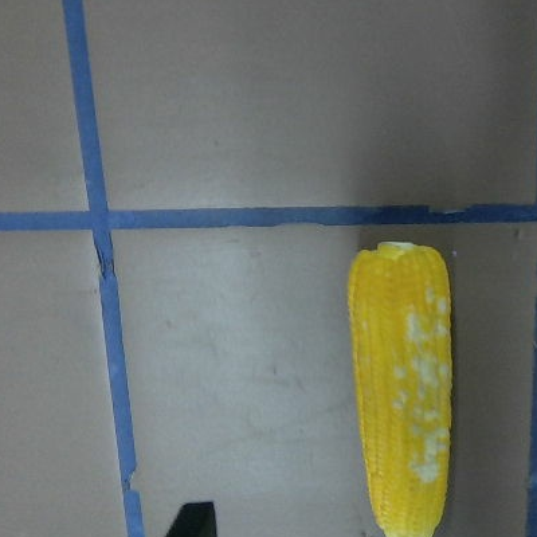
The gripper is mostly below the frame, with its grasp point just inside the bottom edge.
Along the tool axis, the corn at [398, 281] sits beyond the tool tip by 14.2 cm.
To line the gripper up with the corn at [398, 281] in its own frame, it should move 0.8 cm to the right and 4.6 cm up.
